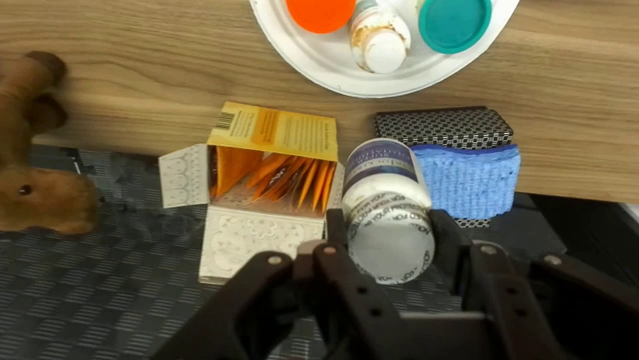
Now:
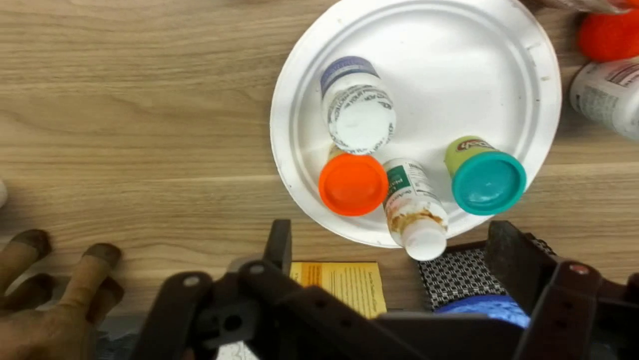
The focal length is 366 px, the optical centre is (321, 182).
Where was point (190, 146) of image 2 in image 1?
out of view
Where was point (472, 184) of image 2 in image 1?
[438, 15]
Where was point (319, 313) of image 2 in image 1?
on the gripper
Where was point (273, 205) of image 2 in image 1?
[236, 33]
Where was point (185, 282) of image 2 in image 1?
on the gripper
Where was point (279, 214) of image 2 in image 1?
[241, 46]
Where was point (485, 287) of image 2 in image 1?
[433, 137]
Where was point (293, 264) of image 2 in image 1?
[250, 107]
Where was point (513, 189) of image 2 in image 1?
[478, 27]
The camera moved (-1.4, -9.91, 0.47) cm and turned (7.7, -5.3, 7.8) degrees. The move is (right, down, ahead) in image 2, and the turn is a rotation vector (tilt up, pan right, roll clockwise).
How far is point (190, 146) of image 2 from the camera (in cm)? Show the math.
Same point in image 1: out of view, so can't triangulate
Depth ≈ 31.3 cm
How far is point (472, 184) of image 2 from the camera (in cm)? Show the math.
Same point in image 1: (438, 15)
Lens distortion: small
With the camera's turn undone = (438, 15) rotated by (-7.7, 5.3, -7.8) degrees = (449, 51)
Shift in y = 51 - 184 = -133 px
Pixels from centre = 51 - 182 = -131 px
Depth = (focal length · move down - pixels from centre · move ahead) / shift = (366 · (-9.91) - (-131) · 0.47) / (-133) = (-3627.06 - (-61.57)) / (-133) = -3565.49 / (-133) = 26.8 cm
